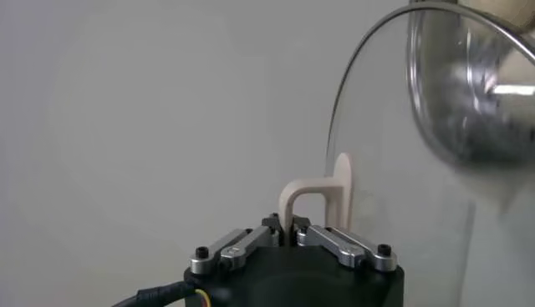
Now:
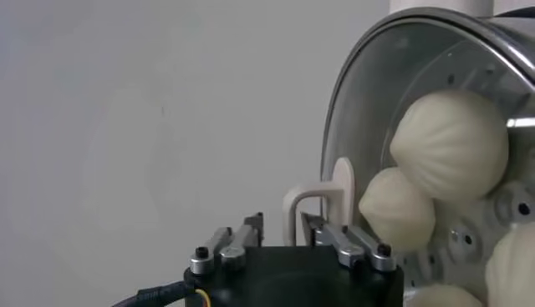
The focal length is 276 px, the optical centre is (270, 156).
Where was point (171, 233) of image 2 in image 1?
[253, 87]
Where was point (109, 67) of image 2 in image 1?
out of view
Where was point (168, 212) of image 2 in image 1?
[251, 67]
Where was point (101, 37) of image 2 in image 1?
out of view
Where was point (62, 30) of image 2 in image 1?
out of view
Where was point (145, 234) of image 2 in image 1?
[231, 88]
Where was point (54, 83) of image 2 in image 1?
out of view
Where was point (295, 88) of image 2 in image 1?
out of view
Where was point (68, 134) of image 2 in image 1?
out of view
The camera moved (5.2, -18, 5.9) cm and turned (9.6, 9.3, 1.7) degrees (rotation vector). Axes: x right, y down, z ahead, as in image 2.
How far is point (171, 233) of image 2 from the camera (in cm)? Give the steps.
Match in image 1: (253, 87)
Lens distortion: small
With the camera's turn undone = (253, 87) rotated by (-9.6, -9.3, -1.7) degrees = (207, 135)
Shift in y = 135 - 233 = -98 px
Pixels from centre = 135 - 156 = -21 px
Depth = (focal length × move down - pixels from centre × move ahead) / shift = (276 × (-18) - (-21) × 5.9) / (-98) = (-4968 - (-123.9)) / (-98) = -4844.1 / (-98) = 49.4 cm
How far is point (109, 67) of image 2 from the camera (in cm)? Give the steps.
Match in image 1: out of view, so can't triangulate
Depth by eye ≈ 45.8 cm
